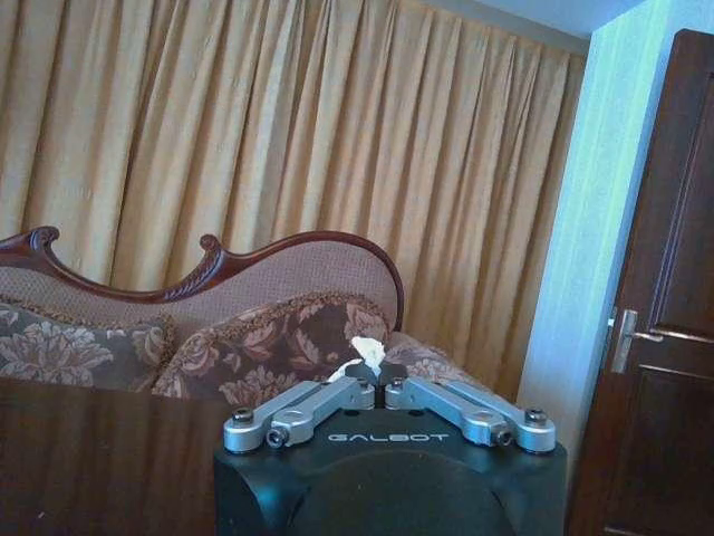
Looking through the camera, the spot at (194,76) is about 2.10 metres away.
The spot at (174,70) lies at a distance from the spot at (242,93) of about 0.34 metres.
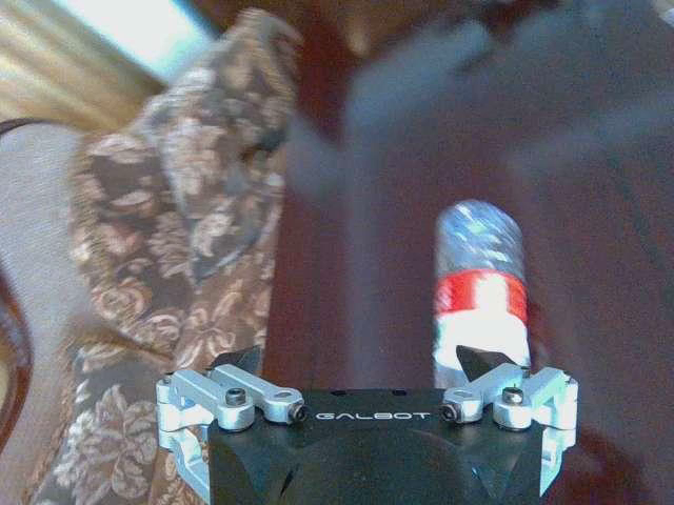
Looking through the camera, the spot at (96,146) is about 1.41 metres away.
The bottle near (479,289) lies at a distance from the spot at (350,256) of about 0.20 metres.
